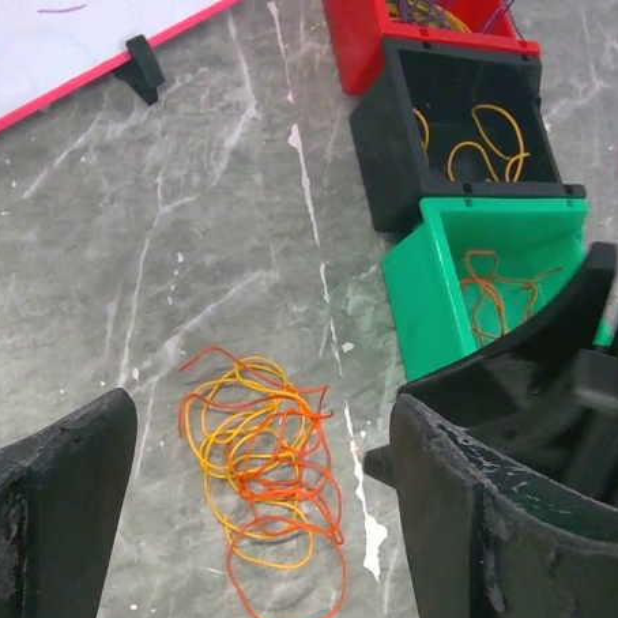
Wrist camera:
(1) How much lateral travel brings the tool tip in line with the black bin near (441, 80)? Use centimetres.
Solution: Right by 11.9 cm
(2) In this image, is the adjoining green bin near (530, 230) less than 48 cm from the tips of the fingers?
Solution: Yes
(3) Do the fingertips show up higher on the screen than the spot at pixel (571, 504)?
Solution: Yes
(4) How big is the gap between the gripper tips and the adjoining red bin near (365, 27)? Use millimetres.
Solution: 367 mm
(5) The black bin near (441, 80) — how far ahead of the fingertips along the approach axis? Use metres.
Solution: 0.341 m
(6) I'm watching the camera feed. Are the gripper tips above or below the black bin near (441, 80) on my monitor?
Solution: Below
